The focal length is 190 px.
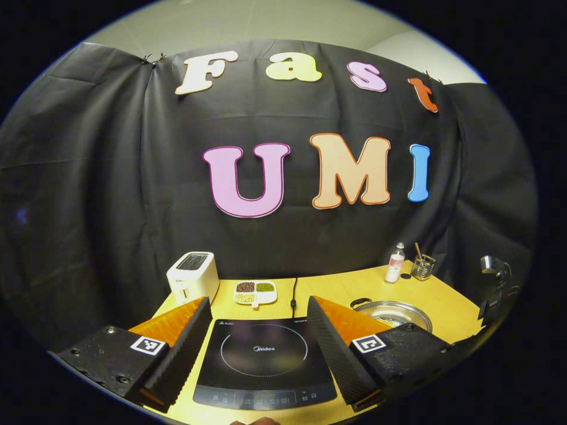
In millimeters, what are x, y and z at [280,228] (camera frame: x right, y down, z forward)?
(-9, 66, 696)

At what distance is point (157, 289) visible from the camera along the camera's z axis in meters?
0.652

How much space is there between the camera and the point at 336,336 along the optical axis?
0.079 meters

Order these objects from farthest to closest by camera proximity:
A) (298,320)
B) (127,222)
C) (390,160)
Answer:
(390,160) → (127,222) → (298,320)

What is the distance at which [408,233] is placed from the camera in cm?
72.4

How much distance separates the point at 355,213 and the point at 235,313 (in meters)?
0.592

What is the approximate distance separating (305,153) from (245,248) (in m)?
0.457

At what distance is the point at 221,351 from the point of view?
0.988ft

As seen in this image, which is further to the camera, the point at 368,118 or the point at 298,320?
the point at 368,118

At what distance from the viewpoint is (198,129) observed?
0.602 metres

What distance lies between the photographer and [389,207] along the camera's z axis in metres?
0.701

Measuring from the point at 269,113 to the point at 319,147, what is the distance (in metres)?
0.226

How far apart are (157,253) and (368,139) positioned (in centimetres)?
102.0

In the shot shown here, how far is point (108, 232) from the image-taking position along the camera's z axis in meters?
0.467

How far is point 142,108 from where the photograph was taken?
53.4cm

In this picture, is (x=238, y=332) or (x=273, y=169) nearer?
(x=238, y=332)

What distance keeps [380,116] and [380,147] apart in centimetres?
16.2

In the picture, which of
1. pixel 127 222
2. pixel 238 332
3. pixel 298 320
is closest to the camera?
pixel 238 332

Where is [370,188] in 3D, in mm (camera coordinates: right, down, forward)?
(336, -104, 669)

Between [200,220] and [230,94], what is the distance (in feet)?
1.912

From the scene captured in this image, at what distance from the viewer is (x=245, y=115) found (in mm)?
596

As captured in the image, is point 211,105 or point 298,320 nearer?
point 298,320

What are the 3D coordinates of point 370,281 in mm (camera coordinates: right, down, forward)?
(374, 319, 684)
